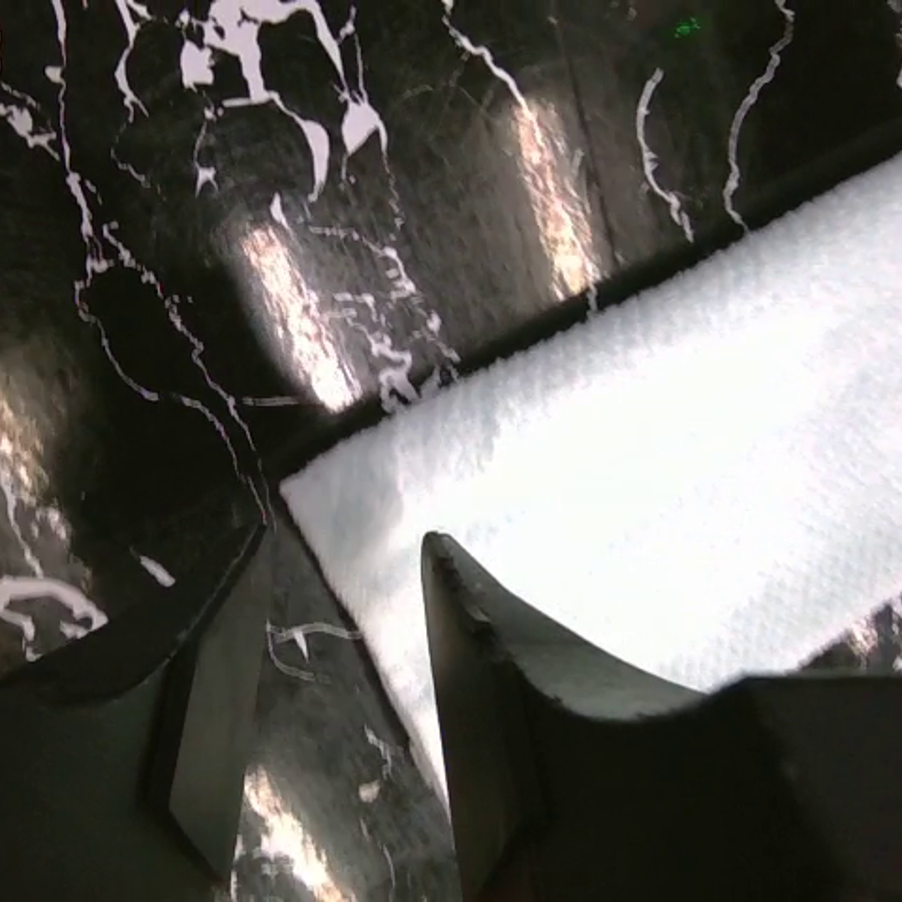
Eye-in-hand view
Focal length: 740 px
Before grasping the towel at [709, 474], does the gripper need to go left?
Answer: no
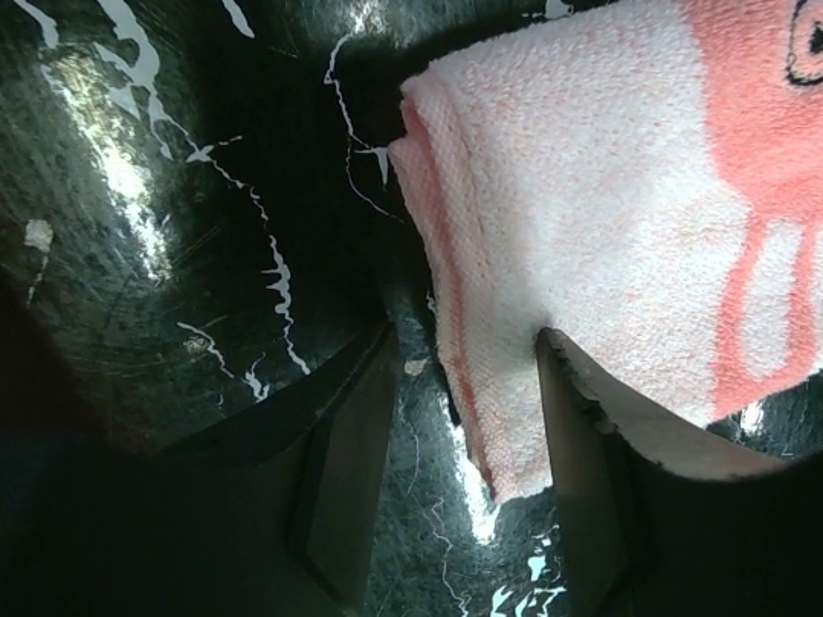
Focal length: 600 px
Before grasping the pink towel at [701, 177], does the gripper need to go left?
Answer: no
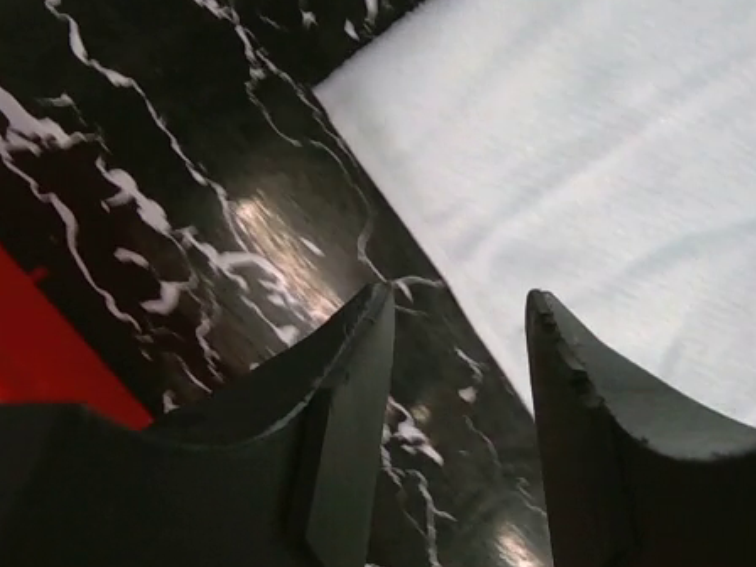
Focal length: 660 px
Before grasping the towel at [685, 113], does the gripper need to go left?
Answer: no
